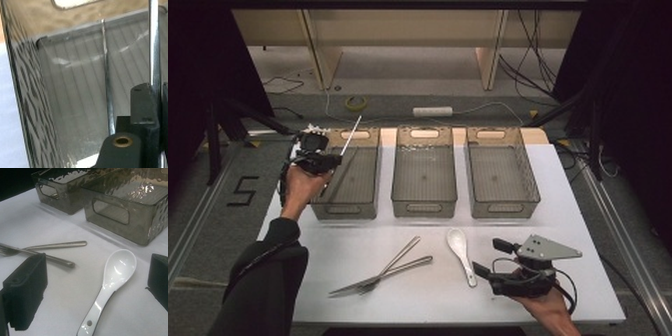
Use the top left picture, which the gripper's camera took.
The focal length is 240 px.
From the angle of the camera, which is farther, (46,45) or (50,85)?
(46,45)

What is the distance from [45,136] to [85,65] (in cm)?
9.0

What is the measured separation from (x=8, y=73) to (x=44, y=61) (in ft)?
0.12

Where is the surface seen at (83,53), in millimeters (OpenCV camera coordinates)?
(1, -31, 250)

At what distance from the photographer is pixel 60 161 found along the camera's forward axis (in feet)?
0.64

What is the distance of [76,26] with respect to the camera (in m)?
0.27

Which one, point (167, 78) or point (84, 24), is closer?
point (167, 78)

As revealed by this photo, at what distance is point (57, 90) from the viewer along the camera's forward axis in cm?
23.5

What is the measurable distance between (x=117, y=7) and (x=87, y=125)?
0.426ft

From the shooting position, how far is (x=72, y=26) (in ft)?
0.87

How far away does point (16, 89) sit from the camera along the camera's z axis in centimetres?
14.8

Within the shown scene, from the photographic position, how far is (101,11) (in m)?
0.26

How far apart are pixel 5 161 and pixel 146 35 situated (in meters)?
0.18

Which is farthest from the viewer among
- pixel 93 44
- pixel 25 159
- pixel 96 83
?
pixel 93 44

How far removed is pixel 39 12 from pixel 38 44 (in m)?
0.04

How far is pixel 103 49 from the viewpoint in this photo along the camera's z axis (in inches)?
9.78

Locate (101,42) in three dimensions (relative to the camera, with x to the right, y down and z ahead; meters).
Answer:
(0.019, -0.043, 0.253)

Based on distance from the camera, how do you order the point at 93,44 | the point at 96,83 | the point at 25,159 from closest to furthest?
the point at 25,159 → the point at 96,83 → the point at 93,44

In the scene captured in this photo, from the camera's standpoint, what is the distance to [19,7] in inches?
8.92

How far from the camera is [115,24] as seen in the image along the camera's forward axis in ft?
0.86

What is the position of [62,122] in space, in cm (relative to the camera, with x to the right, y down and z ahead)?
(-1.8, 3.4, 21.9)

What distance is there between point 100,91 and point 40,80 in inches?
2.12
